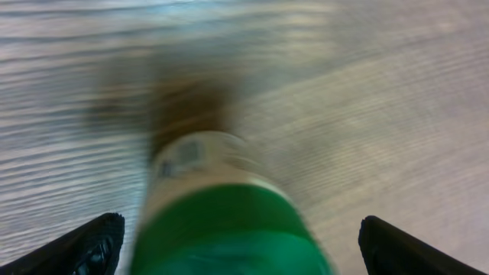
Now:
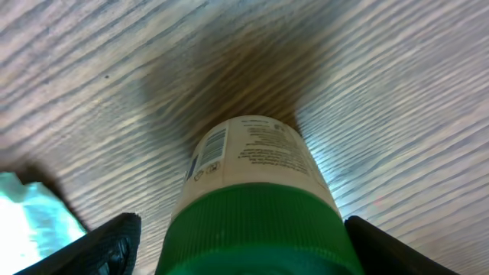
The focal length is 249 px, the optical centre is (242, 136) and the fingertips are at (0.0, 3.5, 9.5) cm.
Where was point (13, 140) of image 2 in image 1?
out of view
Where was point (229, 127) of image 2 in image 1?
[204, 140]
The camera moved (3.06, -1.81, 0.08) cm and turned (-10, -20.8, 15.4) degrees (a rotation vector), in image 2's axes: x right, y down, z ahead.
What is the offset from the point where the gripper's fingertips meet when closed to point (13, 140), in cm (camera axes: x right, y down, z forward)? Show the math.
In image 1: out of view, so can't triangulate
Estimated depth ≈ 14.0 cm
Right of the camera ≈ -13.1 cm
Down from the camera ≈ 0.3 cm
From the fingertips = (right, down, depth) - fingertips = (-13.1, 0.3, 14.0) - (0.0, 3.5, 9.5) = (-13.1, -3.2, 4.5) cm
Between the fingers? no
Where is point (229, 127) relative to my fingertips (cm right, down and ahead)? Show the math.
In image 1: (204, 140)
Lens distortion: small
With the camera's turn undone = (204, 140) rotated by (10, 20.8, -15.4) degrees = (291, 94)
Parallax in x = 291 - 229 = 62 px
Pixels from centre = 291 - 242 = 49 px
Depth = (focal length × move right - pixels from centre × move ahead) / parallax = (249 × 3.06 - 49 × 0.08) / 62 = (761.94 - 3.92) / 62 = 758.02 / 62 = 12.2 cm
Right of the camera = (x - centre x) × depth / focal length = (229 - 242) × 12.2 / 249 = -0.6 cm
Down from the camera = (y - centre y) × depth / focal length = (127 - 136) × 12.2 / 249 = -0.4 cm
From the fingertips = (right, down, depth) - fingertips = (-0.6, -0.4, 12.2) - (0.0, 3.5, 9.5) = (-0.6, -3.9, 2.7) cm
Between the fingers? no
